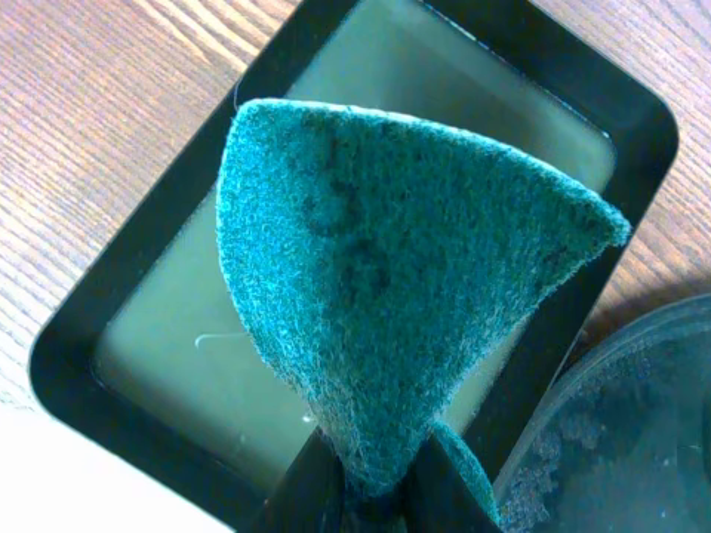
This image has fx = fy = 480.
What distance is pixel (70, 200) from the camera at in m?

0.231

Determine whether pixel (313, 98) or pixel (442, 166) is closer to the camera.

pixel (442, 166)

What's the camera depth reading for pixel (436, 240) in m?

0.067

